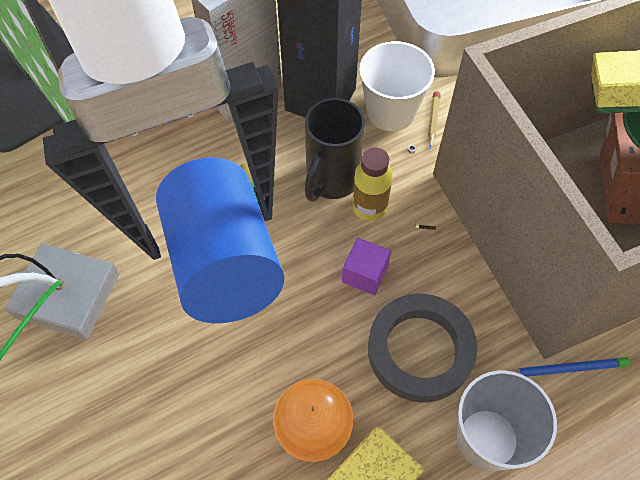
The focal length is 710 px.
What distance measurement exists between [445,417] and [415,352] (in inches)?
2.98

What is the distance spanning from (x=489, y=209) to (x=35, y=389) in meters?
0.520

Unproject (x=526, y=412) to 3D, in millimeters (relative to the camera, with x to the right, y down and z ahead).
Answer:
(202, 169, 697)

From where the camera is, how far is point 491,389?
0.698 metres

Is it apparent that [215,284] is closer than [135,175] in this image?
Yes

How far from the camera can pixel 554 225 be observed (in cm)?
64.6

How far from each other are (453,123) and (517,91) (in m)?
0.077

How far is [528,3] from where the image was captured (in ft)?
3.330

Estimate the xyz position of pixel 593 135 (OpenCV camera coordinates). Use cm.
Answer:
(34.8, -13.3, 90.6)

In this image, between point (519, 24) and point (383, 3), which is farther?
point (383, 3)

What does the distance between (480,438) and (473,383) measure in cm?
9.3

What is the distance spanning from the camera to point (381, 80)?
91.8cm

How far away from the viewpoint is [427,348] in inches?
30.53

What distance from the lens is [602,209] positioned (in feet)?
2.803

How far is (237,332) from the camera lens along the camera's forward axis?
2.574 ft

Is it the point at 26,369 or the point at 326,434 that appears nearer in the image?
the point at 326,434

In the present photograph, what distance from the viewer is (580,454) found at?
1.374 metres
